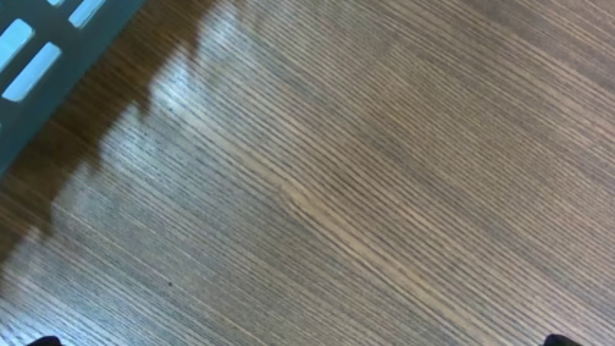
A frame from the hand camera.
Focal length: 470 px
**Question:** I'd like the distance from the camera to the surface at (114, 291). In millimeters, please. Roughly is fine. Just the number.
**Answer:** 215

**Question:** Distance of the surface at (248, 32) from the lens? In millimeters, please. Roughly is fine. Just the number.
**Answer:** 232

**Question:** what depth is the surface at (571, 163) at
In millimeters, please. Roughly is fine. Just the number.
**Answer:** 227

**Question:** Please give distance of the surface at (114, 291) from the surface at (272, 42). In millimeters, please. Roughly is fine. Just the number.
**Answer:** 140

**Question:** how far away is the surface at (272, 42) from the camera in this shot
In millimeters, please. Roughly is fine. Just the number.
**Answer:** 231

